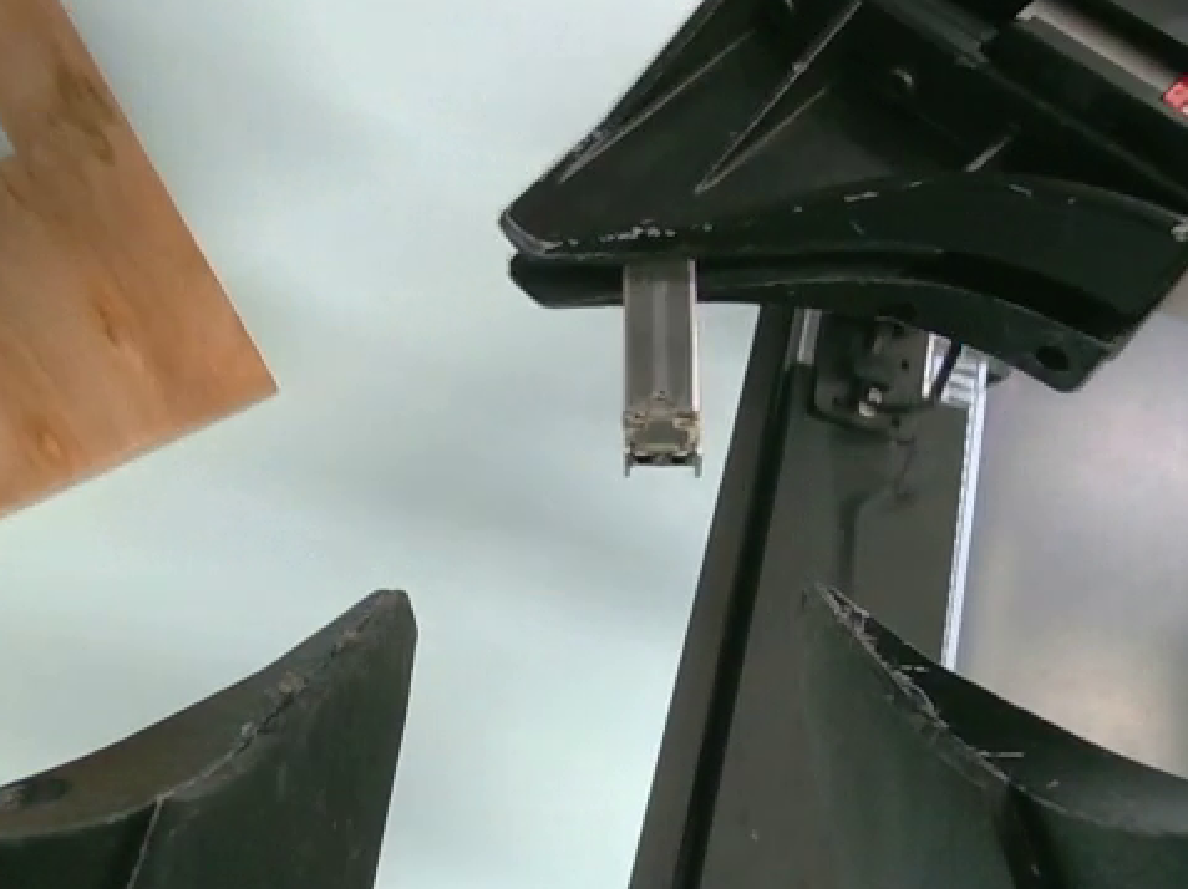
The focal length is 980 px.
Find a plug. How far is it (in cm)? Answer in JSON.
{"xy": [661, 357], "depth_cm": 18.3}
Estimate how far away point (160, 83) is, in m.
0.532
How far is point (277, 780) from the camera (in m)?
0.092
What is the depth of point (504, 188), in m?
0.572
